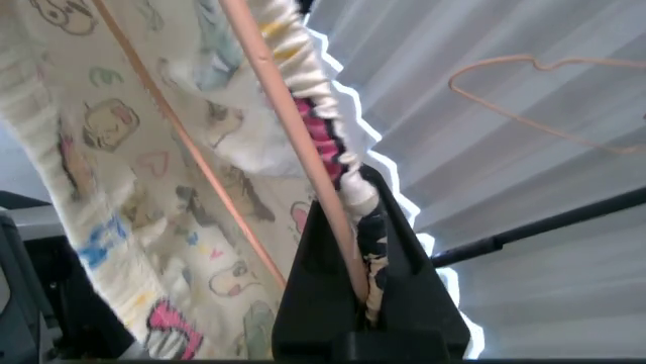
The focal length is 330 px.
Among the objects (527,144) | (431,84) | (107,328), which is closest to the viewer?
(107,328)

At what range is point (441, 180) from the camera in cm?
132.0

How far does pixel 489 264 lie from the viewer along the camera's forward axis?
1.228 m

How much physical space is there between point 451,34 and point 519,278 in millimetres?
891

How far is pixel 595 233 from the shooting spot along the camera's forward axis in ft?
3.055

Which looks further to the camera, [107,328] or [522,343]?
[522,343]

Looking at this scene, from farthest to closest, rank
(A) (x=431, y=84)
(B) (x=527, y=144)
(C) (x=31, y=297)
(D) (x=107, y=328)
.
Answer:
1. (A) (x=431, y=84)
2. (B) (x=527, y=144)
3. (D) (x=107, y=328)
4. (C) (x=31, y=297)

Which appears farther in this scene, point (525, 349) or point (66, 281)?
point (525, 349)

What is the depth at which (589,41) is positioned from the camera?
2.729 ft

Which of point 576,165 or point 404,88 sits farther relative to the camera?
point 404,88

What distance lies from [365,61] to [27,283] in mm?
1439

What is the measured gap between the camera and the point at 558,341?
1.078 metres

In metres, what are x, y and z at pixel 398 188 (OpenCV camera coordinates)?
(0.353, 0.036, 1.485)

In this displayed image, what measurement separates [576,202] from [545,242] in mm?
174

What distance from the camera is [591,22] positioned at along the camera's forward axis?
0.819 metres

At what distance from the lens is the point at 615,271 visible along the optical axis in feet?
3.014

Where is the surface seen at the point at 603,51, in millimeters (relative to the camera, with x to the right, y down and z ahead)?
(715, -325, 815)

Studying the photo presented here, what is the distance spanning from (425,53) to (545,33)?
41.2 cm

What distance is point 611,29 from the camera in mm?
794

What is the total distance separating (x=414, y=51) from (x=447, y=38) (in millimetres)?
151

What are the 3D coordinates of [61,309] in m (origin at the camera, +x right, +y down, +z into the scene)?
(-0.528, 0.265, 0.660)

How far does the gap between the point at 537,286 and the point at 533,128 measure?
0.540m

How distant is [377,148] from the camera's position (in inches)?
60.27
